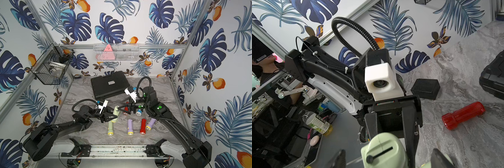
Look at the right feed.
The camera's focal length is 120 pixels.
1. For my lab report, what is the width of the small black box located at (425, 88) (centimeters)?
It measures about 11.3 cm.
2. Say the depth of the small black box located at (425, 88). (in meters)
Depth: 0.520 m.
